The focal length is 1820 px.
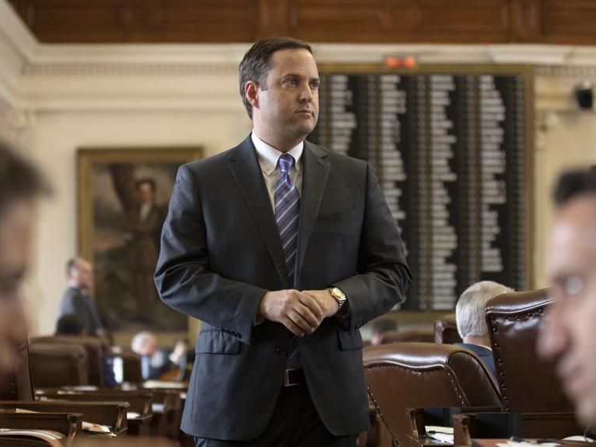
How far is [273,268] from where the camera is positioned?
5.31 m

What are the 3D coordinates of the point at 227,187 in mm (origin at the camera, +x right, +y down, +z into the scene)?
(-213, -107, 5440)

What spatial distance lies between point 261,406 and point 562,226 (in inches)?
118

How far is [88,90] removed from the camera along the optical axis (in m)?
19.0

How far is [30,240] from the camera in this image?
6.07 feet

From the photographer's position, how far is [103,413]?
803 cm

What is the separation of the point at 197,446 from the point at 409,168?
13070mm

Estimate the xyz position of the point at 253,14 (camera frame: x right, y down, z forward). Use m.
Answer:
(-0.47, -2.22, 19.28)

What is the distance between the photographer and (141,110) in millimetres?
19057

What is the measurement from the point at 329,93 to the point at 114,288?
3.07 metres

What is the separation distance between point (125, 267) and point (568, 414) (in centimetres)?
1391

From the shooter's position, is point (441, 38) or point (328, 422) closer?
point (328, 422)

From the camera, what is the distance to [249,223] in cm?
534

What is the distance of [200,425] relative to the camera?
203 inches

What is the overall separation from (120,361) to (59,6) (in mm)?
6236

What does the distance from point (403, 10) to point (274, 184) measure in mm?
14015

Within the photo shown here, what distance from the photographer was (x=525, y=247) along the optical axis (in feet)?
59.1

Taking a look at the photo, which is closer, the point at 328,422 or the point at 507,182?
the point at 328,422

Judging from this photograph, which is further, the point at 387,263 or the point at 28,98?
the point at 28,98

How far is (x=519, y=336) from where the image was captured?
5836 millimetres

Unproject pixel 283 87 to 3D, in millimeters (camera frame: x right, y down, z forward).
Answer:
(-45, -422, 5624)
